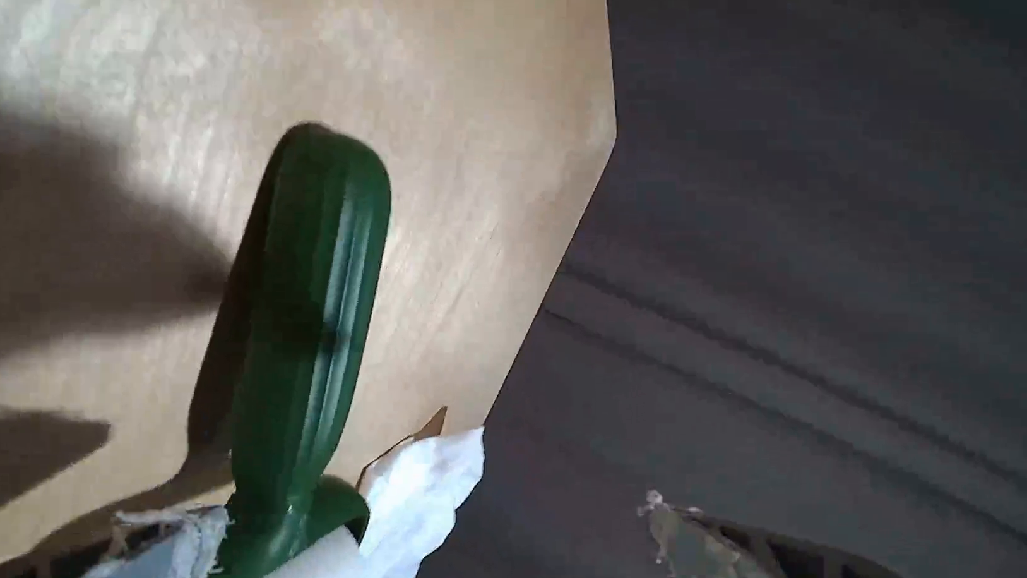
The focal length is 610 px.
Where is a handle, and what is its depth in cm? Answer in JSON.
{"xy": [319, 329], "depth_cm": 14.1}
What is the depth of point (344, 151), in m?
0.14
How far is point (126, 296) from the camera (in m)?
0.12
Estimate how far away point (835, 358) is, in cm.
93.7
